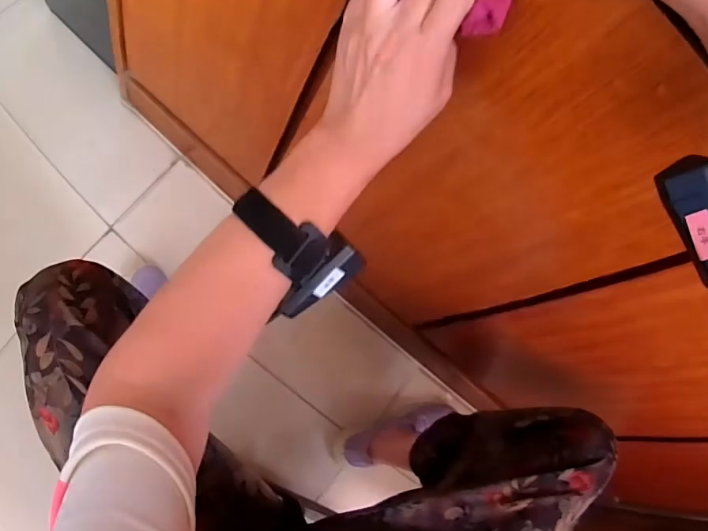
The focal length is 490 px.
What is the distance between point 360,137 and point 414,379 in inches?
28.00

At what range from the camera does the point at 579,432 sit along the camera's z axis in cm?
51.2

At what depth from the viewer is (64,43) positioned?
756mm

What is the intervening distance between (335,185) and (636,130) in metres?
0.207

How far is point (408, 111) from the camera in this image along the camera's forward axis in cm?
28.7

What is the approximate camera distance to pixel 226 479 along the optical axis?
0.436 m

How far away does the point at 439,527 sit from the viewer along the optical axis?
50.1 centimetres

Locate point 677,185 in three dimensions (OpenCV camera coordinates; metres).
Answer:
(0.148, -0.034, 0.185)

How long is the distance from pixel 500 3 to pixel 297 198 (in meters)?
0.170

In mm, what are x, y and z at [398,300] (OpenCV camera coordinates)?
(70, 55, 765)

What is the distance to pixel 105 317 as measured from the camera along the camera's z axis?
0.361 m

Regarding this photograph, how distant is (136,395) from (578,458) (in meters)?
0.470

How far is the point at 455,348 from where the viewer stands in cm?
82.9

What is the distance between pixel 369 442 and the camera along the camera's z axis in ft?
2.582

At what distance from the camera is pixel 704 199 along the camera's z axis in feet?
0.584

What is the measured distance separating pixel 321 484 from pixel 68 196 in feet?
2.318

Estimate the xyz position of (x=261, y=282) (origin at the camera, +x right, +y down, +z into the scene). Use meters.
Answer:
(-0.057, 0.011, 0.299)
